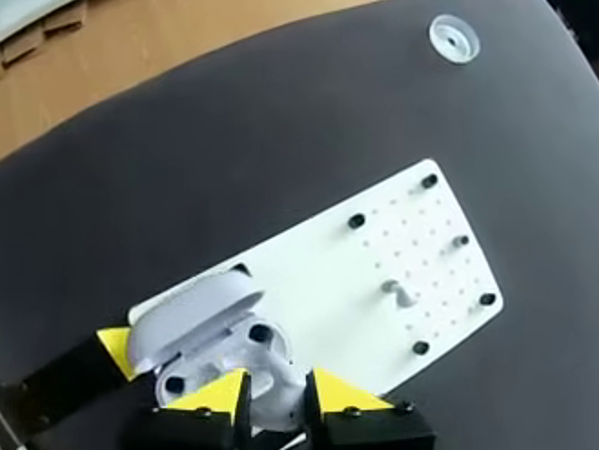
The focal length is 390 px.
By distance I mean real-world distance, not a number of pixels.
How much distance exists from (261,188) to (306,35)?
0.555 feet

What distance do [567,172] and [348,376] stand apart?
0.344m

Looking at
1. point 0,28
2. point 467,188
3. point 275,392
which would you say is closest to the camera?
point 275,392

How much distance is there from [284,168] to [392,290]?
0.445 feet

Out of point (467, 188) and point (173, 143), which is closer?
point (173, 143)

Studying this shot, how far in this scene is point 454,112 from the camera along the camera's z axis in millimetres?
362

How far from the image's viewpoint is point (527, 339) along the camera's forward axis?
1.078 feet

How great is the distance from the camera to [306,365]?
29.1 cm

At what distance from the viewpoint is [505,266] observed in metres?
0.338

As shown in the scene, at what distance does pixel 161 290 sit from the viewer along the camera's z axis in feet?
0.959

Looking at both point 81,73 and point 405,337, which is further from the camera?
point 81,73

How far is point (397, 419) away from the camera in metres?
0.082

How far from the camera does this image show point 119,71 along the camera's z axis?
3.603 feet

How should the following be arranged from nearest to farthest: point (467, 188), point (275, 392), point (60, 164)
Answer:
point (275, 392), point (60, 164), point (467, 188)

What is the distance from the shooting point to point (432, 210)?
0.330 m

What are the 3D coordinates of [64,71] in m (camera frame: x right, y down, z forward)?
(-0.803, -0.535, 1.073)

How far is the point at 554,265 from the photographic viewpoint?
0.349m

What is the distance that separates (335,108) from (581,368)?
1.311 ft

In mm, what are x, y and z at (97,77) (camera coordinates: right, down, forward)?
(-664, -495, 1085)

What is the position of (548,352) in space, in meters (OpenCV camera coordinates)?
(0.266, 0.133, 0.331)

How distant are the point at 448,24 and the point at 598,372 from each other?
453 millimetres

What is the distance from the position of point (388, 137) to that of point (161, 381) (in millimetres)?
298

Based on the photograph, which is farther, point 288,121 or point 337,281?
point 288,121
